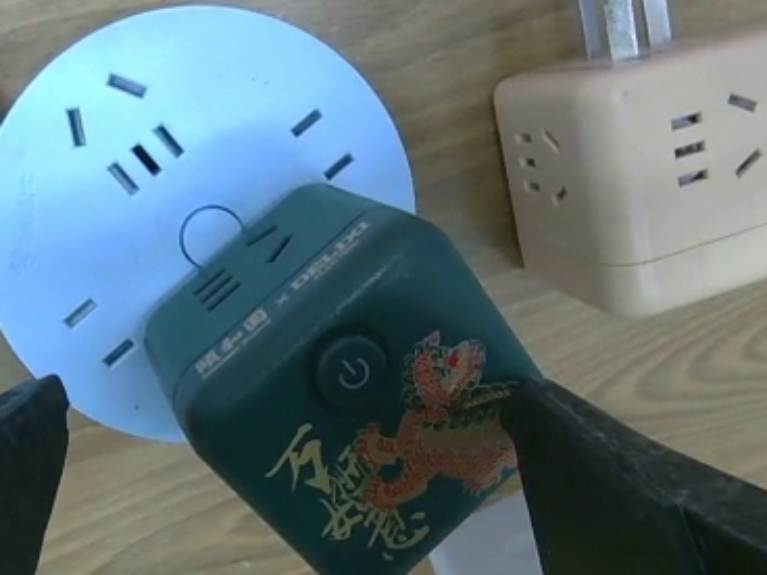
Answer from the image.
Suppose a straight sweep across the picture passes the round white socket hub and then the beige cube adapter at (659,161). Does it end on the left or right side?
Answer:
right
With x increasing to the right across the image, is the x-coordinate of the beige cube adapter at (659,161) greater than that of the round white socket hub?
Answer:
yes
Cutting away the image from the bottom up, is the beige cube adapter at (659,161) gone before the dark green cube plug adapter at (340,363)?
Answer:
no
